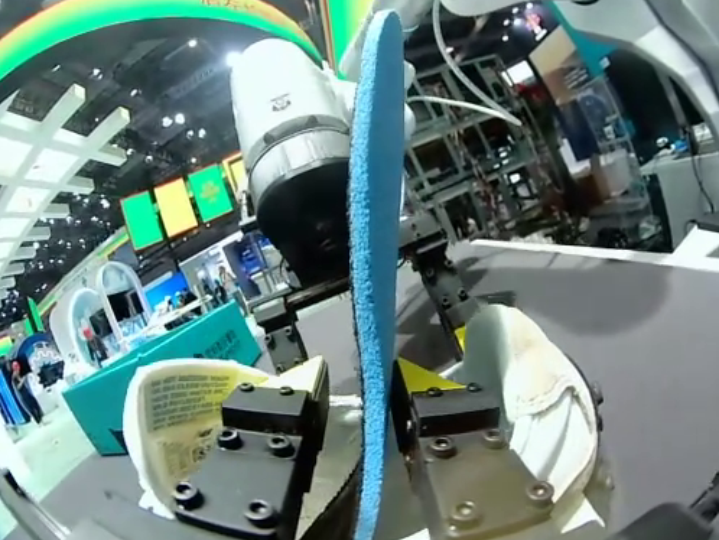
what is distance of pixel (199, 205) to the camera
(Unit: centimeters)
About 617.8 cm from the camera.
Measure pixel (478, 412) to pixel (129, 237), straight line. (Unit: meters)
About 7.645 m.
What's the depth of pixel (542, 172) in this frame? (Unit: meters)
2.220 m or so.
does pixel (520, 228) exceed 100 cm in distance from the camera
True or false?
true
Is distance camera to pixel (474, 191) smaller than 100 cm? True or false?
false
